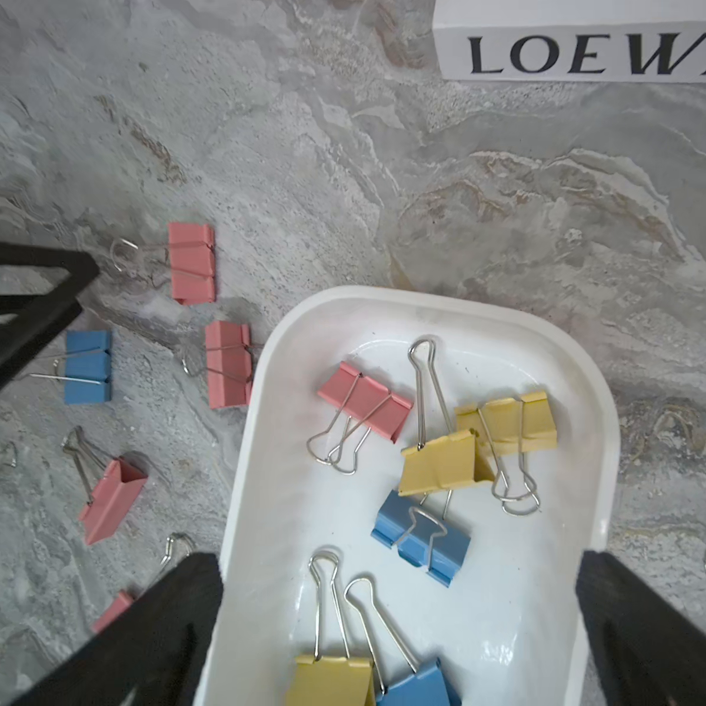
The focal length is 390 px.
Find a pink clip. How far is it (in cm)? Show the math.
Pixel: (191, 239)
Edge pixels: (191, 223), (193, 303)
Size in pixels = sqrt((193 - 191)**2 + (303 - 223)**2) = 80 px
Physical size ~ 5.2 cm
Distance from the camera = focal length * physical size / size in pixels = 390 * 5.2 / 80 = 25.4 cm
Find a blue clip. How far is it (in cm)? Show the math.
Pixel: (89, 344)
Edge pixels: (65, 367), (110, 367)
Size in pixels = 110 - 65 = 45 px
Physical size ~ 3.2 cm
Distance from the camera = focal length * physical size / size in pixels = 390 * 3.2 / 45 = 27.7 cm
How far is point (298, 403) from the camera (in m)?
0.221
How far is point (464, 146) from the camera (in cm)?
24.3
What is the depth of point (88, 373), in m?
0.290
